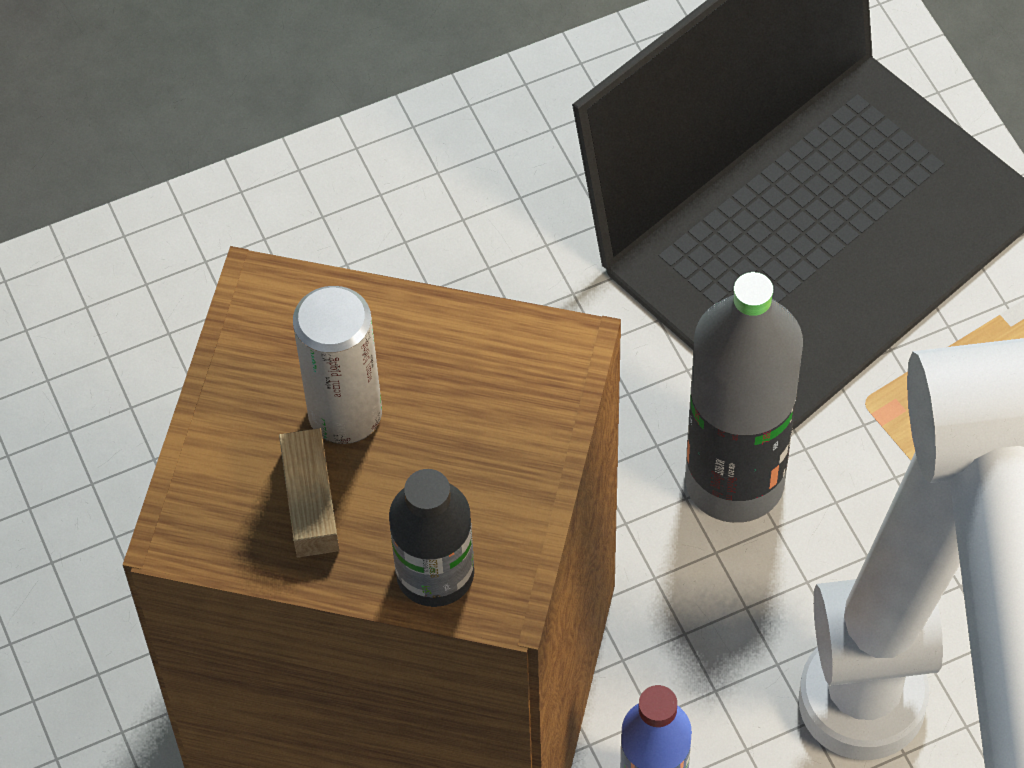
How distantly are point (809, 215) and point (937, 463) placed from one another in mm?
941

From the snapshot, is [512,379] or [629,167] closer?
[512,379]

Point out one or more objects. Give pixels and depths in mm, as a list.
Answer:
- can [338,363]: 1933 mm

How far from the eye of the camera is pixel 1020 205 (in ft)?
8.64

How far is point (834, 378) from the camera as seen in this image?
254.4cm

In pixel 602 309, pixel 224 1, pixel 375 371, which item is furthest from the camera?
pixel 224 1

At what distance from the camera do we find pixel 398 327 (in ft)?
6.83

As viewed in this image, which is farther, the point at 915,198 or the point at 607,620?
the point at 915,198

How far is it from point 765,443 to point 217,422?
21.02 inches

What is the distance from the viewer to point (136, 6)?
154.02 inches

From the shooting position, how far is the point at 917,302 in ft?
8.47

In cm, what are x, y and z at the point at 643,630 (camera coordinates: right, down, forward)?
(11.2, 21.0, 243.5)

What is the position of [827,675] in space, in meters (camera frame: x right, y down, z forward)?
(0.251, 0.232, 2.270)

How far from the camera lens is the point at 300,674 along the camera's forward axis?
207.1 centimetres

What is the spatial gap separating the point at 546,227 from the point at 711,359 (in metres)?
0.40

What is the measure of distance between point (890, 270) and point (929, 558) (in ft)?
2.24

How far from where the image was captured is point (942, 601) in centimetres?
244.3

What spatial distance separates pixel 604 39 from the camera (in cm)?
275.5
